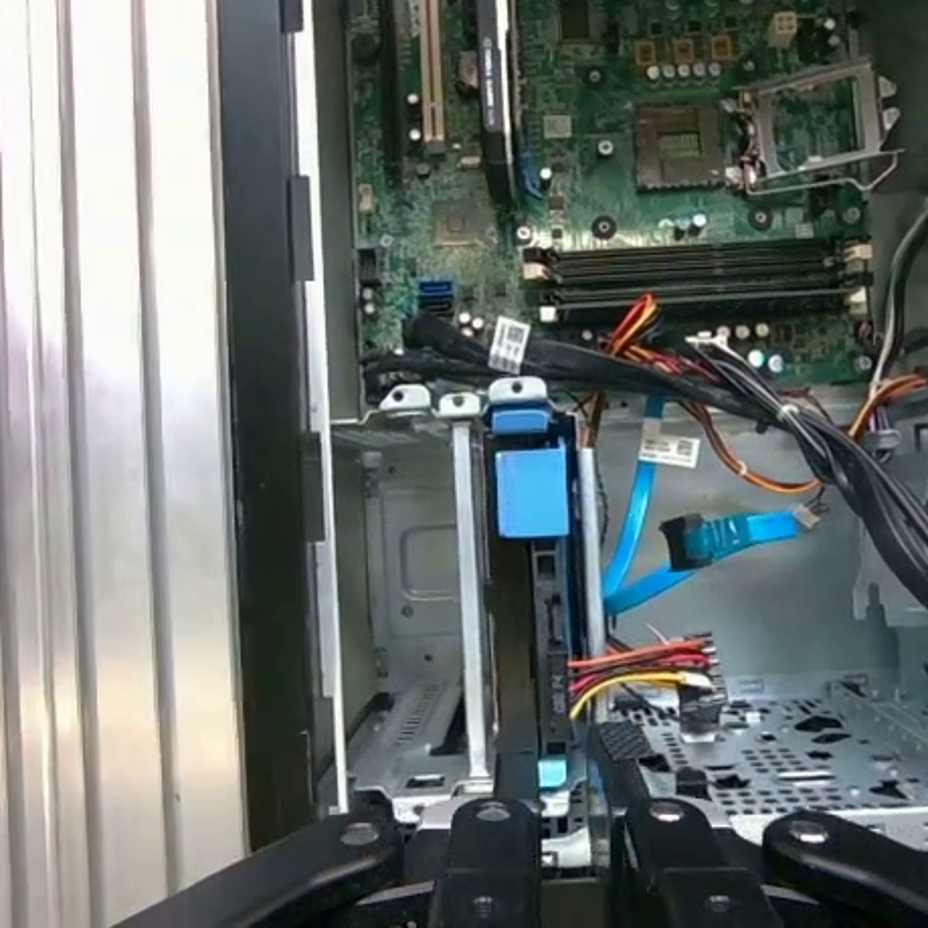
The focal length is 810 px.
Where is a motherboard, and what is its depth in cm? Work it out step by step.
Location: (591, 134)
Opposite edges: (356, 170), (860, 170)
Apparent span = 860 - 356 = 504 px
Physical span ~ 23.8 cm
Distance from the camera = focal length * physical span / apparent span = 810 * 23.8 / 504 = 38.2 cm
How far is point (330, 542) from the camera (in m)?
0.233
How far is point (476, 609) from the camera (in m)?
0.243
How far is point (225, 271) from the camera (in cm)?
23.0
